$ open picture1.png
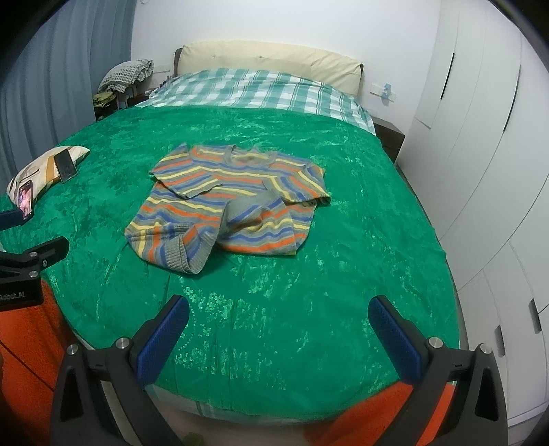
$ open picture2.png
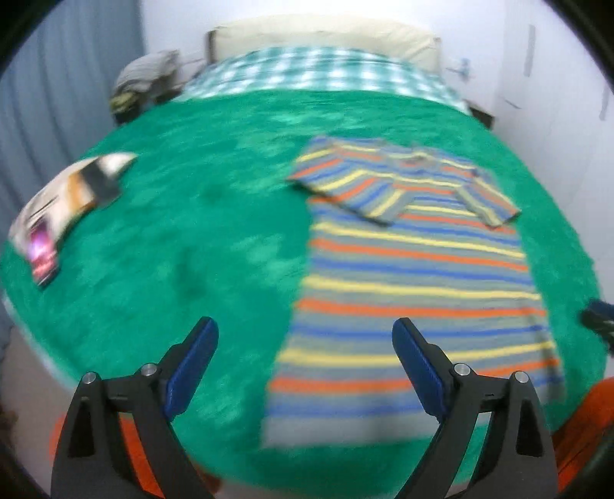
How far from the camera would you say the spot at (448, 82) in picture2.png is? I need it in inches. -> 49.7 in.
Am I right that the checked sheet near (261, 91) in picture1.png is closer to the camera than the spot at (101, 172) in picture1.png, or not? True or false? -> false
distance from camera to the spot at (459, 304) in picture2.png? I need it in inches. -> I'd estimate 8.5 in.
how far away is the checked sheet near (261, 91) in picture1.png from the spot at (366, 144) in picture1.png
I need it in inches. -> Around 35.2 in.
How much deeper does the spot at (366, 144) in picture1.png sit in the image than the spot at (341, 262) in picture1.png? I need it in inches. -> Estimated 17.4 in.
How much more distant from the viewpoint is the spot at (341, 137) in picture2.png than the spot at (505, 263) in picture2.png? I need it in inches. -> 7.9 in more distance.
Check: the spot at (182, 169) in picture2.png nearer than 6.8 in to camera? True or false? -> false
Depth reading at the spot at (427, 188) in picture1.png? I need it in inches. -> It's 52.3 in away.
